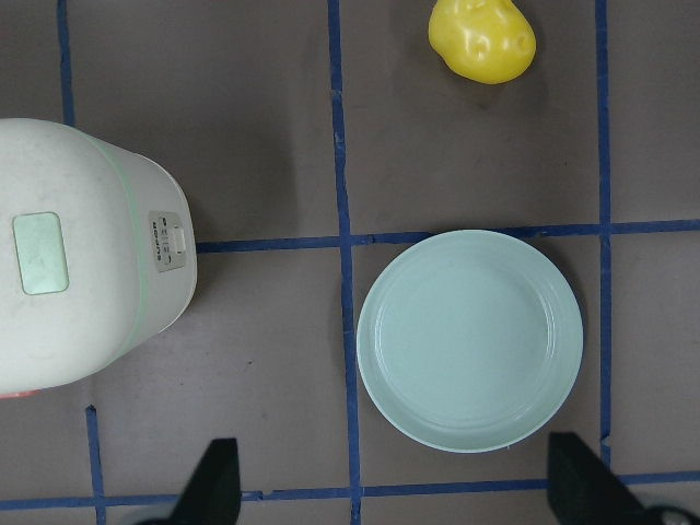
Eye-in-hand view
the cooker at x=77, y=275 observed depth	288 mm
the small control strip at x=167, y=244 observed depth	364 mm
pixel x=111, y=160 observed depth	310 mm
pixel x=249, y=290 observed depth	467 mm
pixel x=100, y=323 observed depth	299 mm
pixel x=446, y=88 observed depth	451 mm
